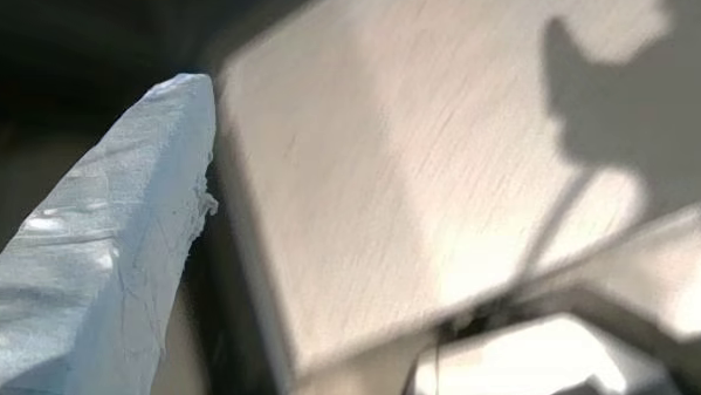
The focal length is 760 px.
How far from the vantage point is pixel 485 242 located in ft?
1.64

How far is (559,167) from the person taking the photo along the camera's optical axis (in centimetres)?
47.8

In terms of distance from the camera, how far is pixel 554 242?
47.9 cm

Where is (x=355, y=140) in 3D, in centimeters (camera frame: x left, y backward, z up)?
(-0.4, -54.8, 4.2)

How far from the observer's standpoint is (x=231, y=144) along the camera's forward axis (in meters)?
0.59

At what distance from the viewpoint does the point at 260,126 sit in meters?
0.59

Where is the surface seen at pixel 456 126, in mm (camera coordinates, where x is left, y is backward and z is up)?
(-73, -511, 49)

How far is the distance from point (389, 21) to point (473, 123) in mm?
99

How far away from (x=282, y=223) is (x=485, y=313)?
169 mm

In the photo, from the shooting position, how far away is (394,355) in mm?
532

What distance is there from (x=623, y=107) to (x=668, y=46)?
46mm

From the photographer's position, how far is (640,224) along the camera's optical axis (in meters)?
0.45

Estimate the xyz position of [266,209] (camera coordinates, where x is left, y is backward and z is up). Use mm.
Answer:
(64, -583, -8)

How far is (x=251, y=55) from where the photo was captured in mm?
591

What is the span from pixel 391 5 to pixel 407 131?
3.65 inches

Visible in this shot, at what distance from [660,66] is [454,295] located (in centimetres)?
19.9

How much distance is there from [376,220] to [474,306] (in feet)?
0.30

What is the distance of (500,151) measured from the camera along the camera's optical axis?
49.7 centimetres
